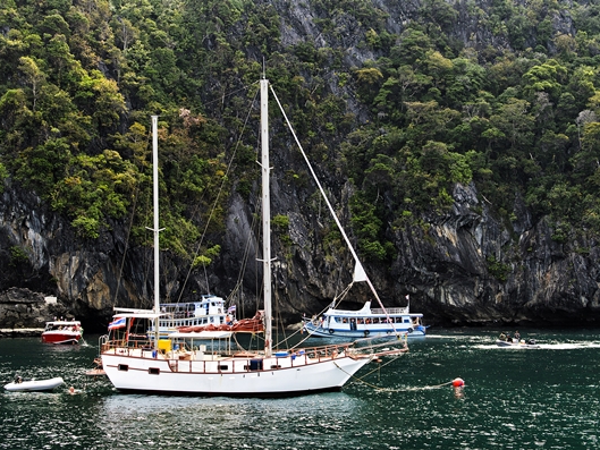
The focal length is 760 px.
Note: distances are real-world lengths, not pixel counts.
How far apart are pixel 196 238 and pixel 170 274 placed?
4895 millimetres

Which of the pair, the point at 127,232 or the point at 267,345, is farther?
the point at 127,232

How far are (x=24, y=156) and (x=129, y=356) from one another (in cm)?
4221

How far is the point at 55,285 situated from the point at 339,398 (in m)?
42.8

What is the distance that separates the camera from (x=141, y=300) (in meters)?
74.4

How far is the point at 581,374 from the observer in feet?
145

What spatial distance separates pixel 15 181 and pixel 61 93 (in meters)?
10.7

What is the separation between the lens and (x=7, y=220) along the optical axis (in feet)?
237

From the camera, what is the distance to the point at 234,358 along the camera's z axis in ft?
125

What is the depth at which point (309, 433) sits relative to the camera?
29951 millimetres

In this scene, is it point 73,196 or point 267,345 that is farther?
point 73,196

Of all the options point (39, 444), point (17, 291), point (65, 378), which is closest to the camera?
point (39, 444)

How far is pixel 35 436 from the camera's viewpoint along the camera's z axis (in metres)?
30.0

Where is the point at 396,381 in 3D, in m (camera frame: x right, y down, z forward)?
(5.48, 8.89, 43.07)

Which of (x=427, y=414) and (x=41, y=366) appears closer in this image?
(x=427, y=414)

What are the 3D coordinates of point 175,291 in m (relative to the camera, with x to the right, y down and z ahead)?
(-12.71, 6.82, 77.44)

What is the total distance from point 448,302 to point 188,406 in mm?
48263

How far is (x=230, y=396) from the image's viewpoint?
37.8m

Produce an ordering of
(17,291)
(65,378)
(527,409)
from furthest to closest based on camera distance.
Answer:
(17,291)
(65,378)
(527,409)

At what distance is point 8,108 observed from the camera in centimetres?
7623

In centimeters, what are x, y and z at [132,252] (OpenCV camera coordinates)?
(-1656, 269, 7504)

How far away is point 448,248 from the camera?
7817 cm

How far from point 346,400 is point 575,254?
4966 centimetres
